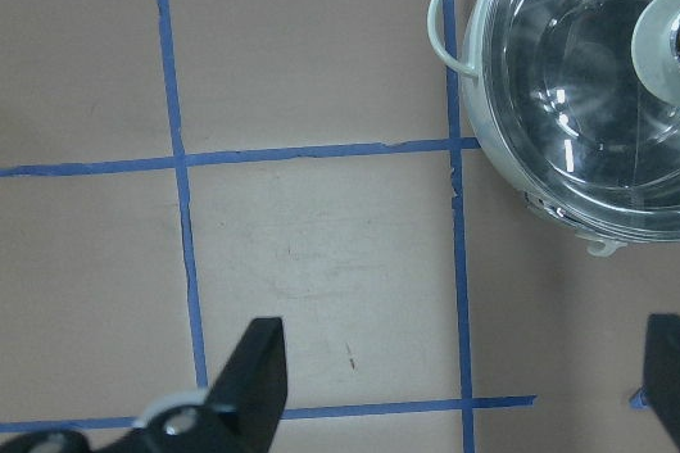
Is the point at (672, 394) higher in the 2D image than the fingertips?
no

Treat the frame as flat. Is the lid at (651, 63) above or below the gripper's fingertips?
above

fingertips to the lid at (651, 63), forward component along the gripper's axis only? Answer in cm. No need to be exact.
20

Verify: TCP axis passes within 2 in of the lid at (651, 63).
no

